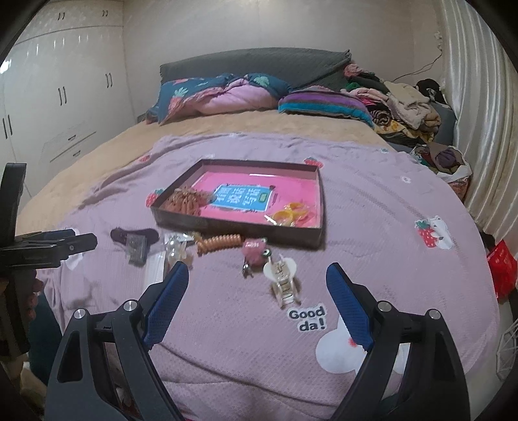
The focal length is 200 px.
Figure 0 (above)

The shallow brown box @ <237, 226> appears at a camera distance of 30.0 centimeters.
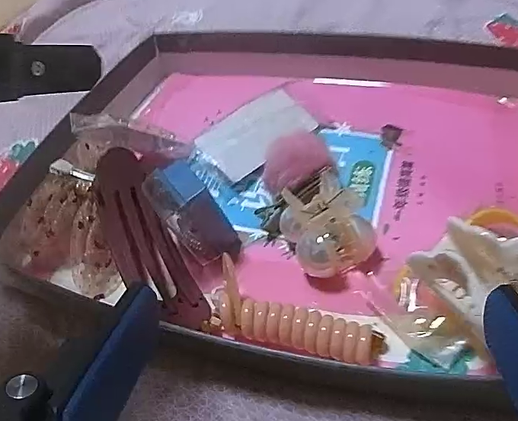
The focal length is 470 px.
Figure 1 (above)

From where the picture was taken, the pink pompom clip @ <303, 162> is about 22.8 centimeters away.
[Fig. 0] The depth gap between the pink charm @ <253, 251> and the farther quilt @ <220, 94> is 95.8 centimeters.
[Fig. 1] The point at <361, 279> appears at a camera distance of 21.2 centimeters.
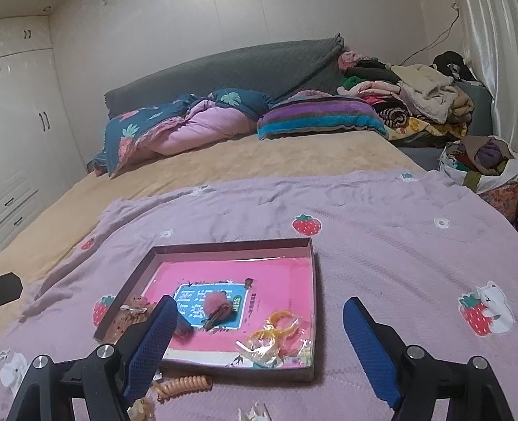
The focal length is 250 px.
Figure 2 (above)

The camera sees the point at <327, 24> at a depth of 166.9 centimeters.
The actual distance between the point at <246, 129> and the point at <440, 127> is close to 124.9 centimeters.
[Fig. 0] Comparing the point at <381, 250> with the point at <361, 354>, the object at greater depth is the point at <381, 250>.
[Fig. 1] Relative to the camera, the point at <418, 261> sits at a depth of 17.1 centimeters.
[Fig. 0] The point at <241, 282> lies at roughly 25.6 centimeters from the camera.
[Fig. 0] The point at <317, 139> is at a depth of 69.4 centimeters.
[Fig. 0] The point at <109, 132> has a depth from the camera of 194.7 centimeters.
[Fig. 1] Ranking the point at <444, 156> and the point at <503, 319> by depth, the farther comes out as the point at <444, 156>.
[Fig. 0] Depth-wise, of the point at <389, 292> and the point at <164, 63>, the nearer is the point at <389, 292>.
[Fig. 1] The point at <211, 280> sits 22.7 centimeters from the camera.
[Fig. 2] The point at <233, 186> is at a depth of 70.5 centimeters.
